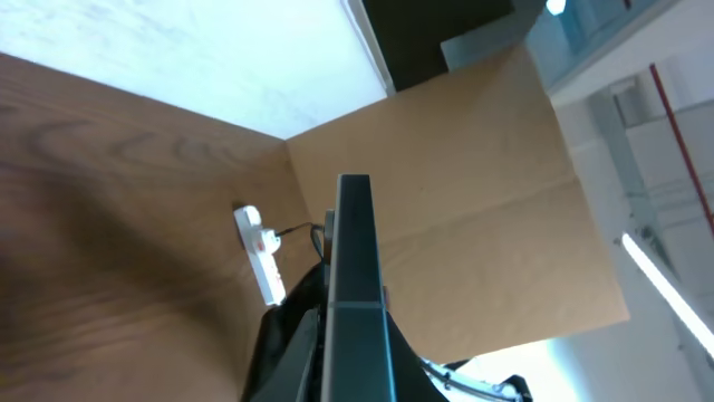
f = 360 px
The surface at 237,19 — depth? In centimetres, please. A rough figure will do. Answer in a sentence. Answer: Measured from the camera, the surface at 237,19 is 48 centimetres away.
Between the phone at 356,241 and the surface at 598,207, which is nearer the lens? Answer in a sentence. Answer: For the surface at 598,207 versus the phone at 356,241, closer to the camera is the phone at 356,241.
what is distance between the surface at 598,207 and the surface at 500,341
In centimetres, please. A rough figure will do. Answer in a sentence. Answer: Between the surface at 598,207 and the surface at 500,341, the distance is 287 centimetres.
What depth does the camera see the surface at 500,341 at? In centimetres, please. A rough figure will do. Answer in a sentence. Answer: Judging by eye, the surface at 500,341 is 103 centimetres from the camera.
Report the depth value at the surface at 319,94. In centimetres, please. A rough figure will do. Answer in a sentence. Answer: The surface at 319,94 sits 86 centimetres from the camera.
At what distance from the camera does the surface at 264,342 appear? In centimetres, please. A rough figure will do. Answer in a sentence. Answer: Relative to the camera, the surface at 264,342 sits at a depth of 30 centimetres.
